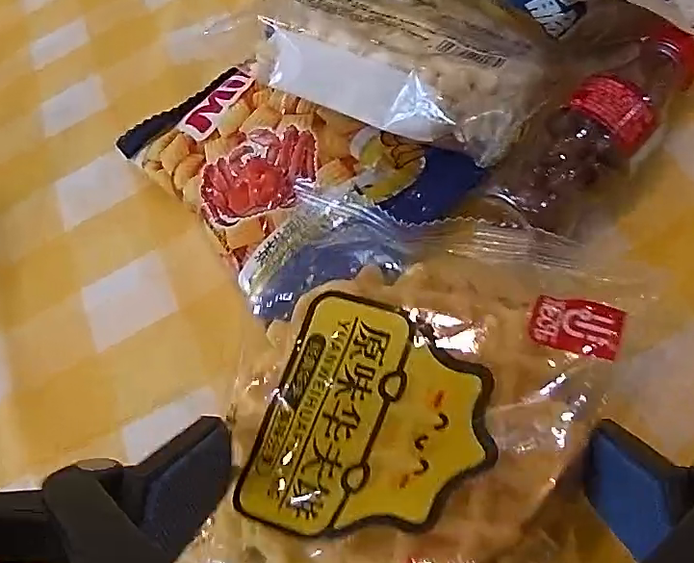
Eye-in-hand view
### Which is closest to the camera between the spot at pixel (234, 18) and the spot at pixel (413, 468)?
The spot at pixel (413, 468)

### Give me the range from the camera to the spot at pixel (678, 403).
0.171 meters

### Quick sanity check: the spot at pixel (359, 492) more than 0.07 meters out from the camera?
Yes

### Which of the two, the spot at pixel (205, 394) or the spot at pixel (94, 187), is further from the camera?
The spot at pixel (94, 187)

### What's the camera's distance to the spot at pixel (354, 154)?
0.202 meters

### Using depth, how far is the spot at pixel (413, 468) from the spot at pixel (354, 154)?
0.094 meters

